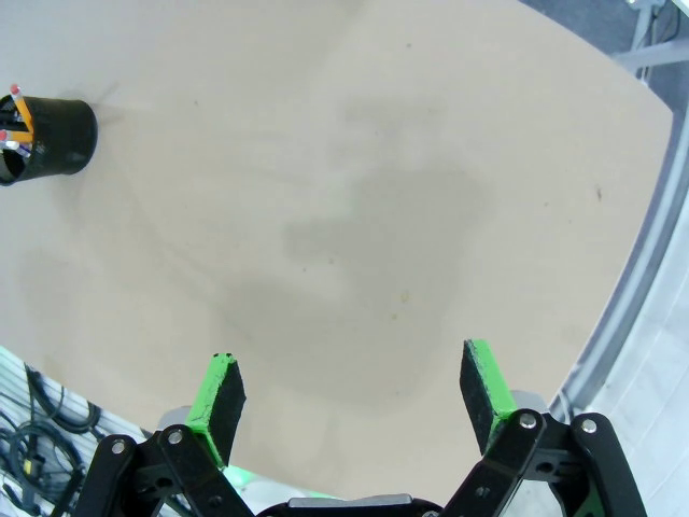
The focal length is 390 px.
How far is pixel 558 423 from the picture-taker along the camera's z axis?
0.289 ft

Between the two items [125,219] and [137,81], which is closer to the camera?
[137,81]

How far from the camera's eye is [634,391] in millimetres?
1035

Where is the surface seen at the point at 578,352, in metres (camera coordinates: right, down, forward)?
(0.262, 0.097, 0.379)

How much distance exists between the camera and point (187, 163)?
333 mm

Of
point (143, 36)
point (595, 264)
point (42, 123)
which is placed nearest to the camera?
point (42, 123)

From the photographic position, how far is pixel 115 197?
341 mm

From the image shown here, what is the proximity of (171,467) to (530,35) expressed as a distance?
40.5 centimetres

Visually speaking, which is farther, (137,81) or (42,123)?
(137,81)

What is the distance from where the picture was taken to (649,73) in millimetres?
998

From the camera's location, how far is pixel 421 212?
343mm

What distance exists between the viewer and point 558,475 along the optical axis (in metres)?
0.083

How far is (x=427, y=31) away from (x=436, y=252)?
20.2cm

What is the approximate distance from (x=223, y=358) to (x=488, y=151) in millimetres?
295

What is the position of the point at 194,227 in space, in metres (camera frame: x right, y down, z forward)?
(-0.142, -0.036, 0.348)

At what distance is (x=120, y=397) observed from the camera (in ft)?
1.325

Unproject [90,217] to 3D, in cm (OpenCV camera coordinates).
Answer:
(-26.5, -5.1, 34.6)

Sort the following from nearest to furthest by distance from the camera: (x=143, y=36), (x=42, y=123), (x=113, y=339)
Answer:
(x=42, y=123) → (x=143, y=36) → (x=113, y=339)

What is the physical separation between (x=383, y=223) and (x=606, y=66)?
28.9 cm

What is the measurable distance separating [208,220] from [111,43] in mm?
217

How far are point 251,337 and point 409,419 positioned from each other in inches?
7.48

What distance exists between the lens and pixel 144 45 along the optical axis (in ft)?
0.988
